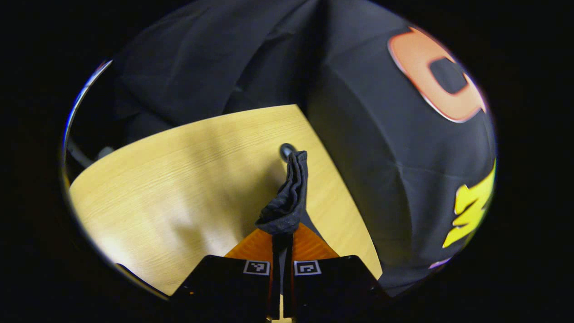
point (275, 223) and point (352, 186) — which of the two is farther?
point (352, 186)

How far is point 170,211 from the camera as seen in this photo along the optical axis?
148mm

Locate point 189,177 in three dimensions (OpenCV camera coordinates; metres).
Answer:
(-0.141, 0.026, 0.175)

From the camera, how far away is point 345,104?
311 millimetres

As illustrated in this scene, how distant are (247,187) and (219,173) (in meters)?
0.052

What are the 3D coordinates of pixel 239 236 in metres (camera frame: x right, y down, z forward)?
(-0.076, 0.136, 0.196)

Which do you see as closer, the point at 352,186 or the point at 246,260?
the point at 246,260

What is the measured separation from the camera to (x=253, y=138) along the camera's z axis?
0.823ft

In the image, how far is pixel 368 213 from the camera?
0.349m

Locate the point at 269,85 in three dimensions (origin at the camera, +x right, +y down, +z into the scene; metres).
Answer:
(-0.056, -0.289, 0.422)

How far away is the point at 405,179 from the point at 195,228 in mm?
419

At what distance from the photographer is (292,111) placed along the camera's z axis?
321 mm

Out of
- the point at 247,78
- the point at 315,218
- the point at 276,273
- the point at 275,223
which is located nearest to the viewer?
the point at 276,273

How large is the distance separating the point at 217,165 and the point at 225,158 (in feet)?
0.062

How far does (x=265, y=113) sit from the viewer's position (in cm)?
27.5

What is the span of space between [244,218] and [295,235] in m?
0.124

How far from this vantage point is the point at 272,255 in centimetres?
8.6

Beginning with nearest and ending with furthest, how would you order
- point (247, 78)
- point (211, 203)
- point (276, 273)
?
point (276, 273), point (211, 203), point (247, 78)

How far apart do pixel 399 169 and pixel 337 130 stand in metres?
0.195

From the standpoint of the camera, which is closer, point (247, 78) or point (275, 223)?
point (275, 223)

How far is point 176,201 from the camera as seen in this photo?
156 millimetres

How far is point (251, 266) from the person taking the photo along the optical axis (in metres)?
0.063

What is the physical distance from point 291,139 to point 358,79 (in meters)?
0.226
